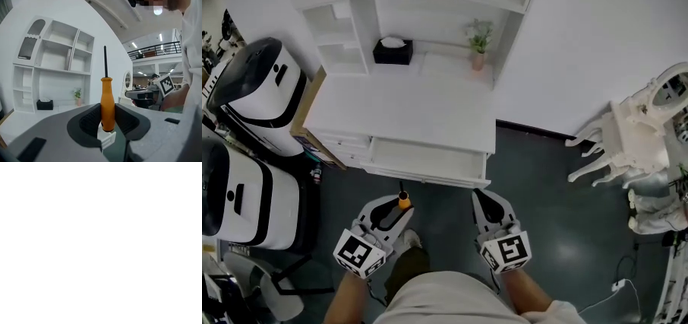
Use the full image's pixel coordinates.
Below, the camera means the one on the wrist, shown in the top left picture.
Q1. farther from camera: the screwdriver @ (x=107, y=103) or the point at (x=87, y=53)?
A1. That would be the point at (x=87, y=53).

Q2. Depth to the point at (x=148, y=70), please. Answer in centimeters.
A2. Its depth is about 471.6 centimeters.

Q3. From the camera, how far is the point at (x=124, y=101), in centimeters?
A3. It's about 151.6 centimeters away.

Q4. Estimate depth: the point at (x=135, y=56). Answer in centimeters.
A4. Maybe 420.9 centimeters.

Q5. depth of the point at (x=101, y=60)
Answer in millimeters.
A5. The depth is 1176 millimeters.

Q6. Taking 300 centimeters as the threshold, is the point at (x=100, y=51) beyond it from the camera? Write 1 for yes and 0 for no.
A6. 0

